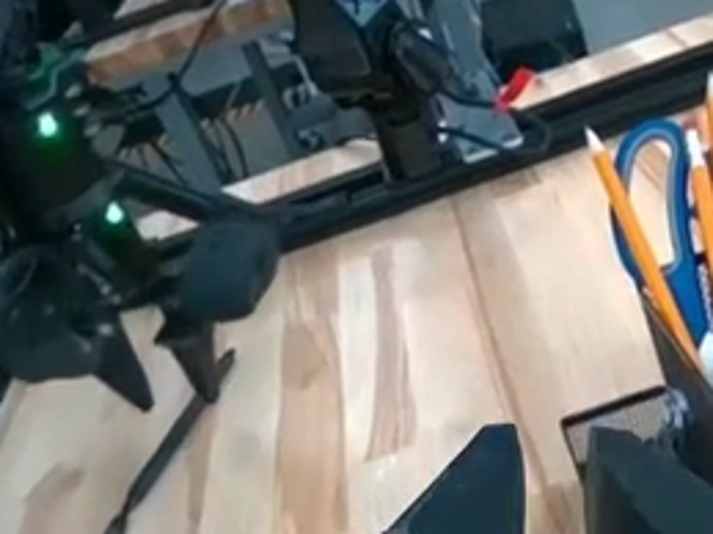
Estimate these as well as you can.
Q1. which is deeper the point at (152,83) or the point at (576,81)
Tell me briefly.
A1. The point at (152,83).

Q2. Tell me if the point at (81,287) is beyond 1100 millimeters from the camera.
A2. no

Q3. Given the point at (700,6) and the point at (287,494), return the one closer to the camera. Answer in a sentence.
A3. I'd say the point at (287,494).

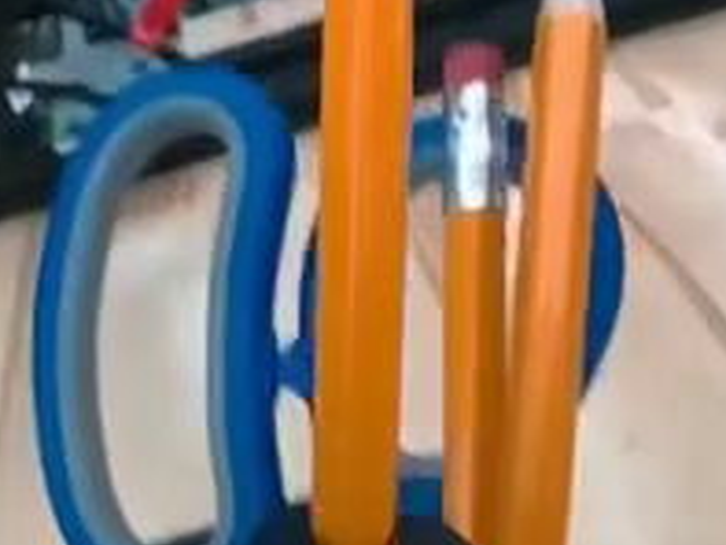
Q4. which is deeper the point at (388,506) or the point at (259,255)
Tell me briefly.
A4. The point at (259,255).

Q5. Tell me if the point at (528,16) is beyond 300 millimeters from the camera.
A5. yes

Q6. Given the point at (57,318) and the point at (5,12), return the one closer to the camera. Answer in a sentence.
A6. I'd say the point at (57,318).

